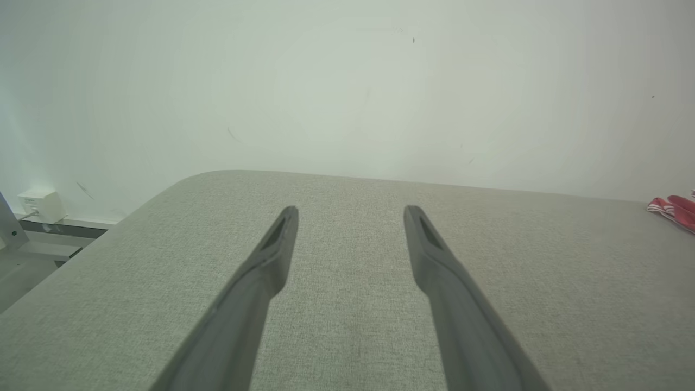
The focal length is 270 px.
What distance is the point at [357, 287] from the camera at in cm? The scene depth at the point at [357, 287] is 25.1 cm.
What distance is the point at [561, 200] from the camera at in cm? The scene depth at the point at [561, 200] is 46.9 cm.
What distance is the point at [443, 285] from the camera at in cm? The scene depth at the point at [443, 285] is 7.4 cm.
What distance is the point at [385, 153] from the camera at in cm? The scene depth at the point at [385, 153] is 64.9 cm.
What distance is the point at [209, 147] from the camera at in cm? The scene depth at the point at [209, 147] is 65.6 cm.
